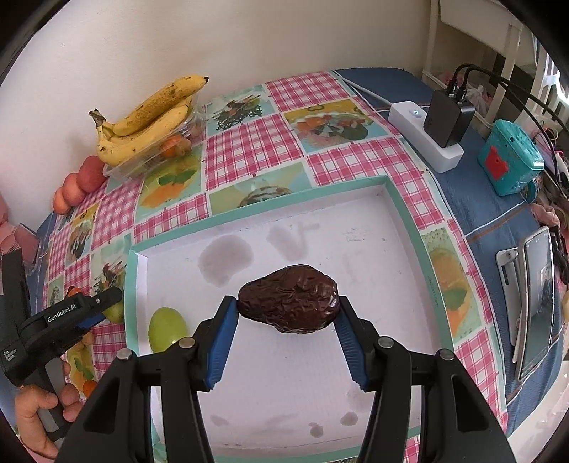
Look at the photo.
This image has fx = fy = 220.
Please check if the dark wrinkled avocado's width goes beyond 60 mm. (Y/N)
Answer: N.
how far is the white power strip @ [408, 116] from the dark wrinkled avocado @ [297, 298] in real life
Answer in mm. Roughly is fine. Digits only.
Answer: 272
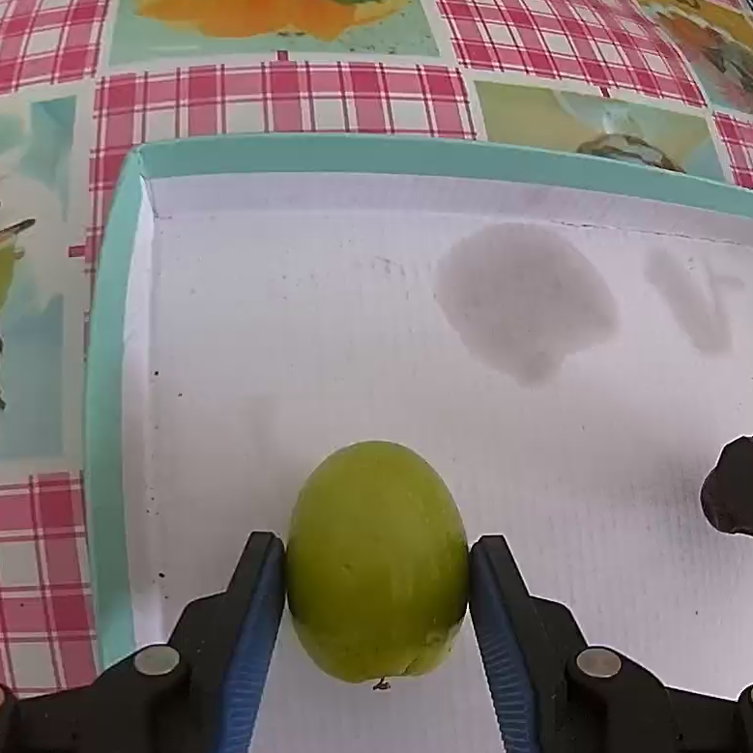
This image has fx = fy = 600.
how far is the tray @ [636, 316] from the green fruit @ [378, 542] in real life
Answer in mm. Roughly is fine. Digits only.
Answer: 122
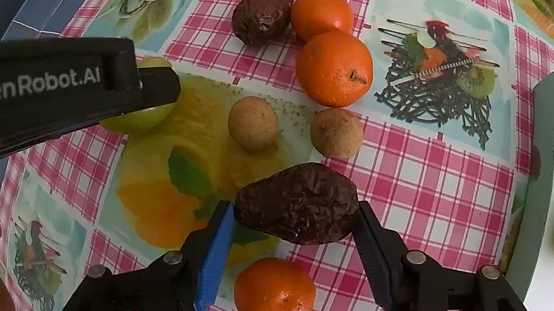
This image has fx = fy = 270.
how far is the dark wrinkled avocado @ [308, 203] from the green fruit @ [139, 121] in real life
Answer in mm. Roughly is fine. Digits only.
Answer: 98
